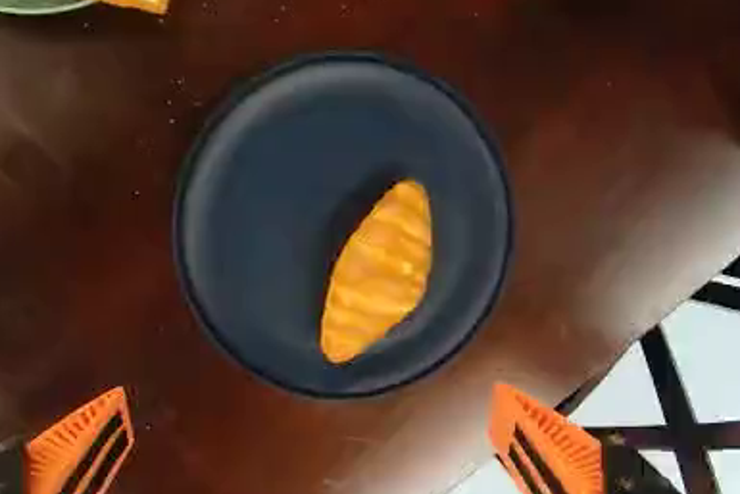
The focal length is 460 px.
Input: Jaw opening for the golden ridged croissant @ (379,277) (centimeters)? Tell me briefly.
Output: The golden ridged croissant @ (379,277) is roughly 6.6 centimeters across.
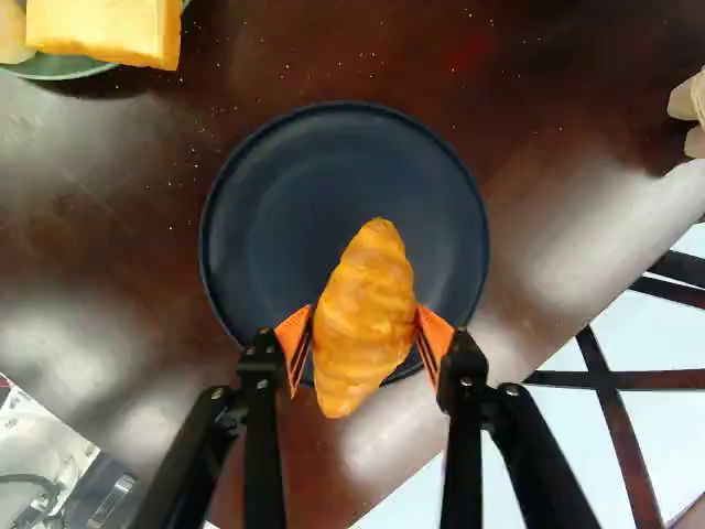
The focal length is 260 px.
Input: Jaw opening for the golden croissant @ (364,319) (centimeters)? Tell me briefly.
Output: The golden croissant @ (364,319) is roughly 6.4 centimeters across.
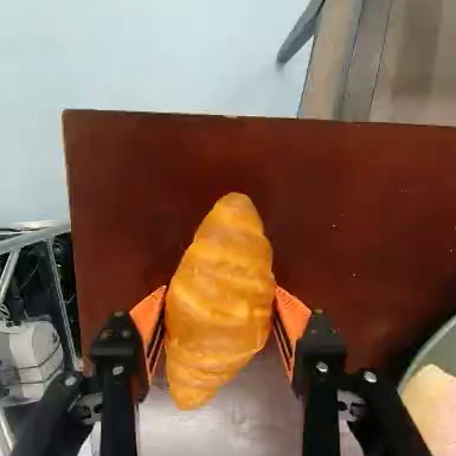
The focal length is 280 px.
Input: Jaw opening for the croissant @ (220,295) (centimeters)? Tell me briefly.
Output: The croissant @ (220,295) is roughly 6.1 centimeters across.
